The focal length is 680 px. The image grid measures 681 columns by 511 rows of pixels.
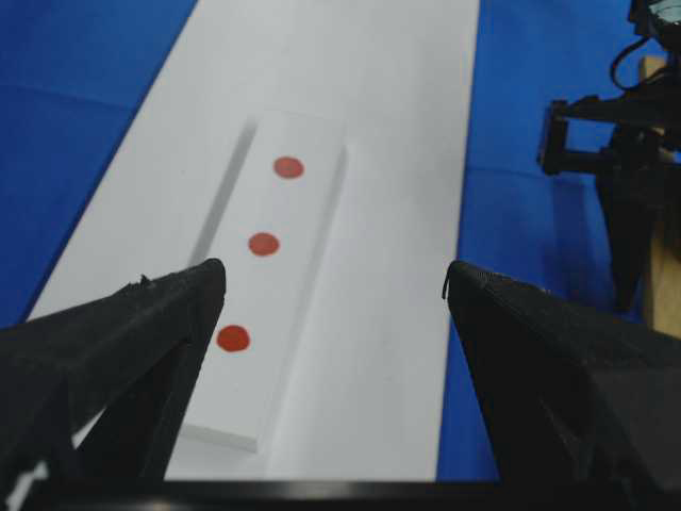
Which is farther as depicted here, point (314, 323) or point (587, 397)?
point (314, 323)

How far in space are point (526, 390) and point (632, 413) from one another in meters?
0.046

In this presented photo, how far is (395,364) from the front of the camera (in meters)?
0.366

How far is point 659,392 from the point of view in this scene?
8.9 cm

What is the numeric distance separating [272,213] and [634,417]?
323 mm

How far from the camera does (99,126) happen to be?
45.7 cm

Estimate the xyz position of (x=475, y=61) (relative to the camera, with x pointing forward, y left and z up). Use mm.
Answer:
(533, -115, 150)

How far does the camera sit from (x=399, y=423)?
13.63 inches

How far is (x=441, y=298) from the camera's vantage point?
1.295 feet

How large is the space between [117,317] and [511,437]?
0.075m

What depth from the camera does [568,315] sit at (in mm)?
116

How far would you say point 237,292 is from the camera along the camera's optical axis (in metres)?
0.364

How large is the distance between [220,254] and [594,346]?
0.966 ft

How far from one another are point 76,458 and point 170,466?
24.2 centimetres

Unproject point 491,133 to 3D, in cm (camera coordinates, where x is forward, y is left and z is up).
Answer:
(48.5, -11.6, 8.5)

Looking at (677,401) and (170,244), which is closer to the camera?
(677,401)

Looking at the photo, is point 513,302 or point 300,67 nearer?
point 513,302

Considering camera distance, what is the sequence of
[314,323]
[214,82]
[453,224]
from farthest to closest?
[214,82] → [453,224] → [314,323]

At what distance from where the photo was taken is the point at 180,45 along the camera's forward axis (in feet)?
1.683

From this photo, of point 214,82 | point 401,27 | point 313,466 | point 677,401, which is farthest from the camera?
point 401,27

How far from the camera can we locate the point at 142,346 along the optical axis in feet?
0.380

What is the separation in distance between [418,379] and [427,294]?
0.056m

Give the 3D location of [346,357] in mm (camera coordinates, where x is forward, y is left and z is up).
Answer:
(366, -10, -57)
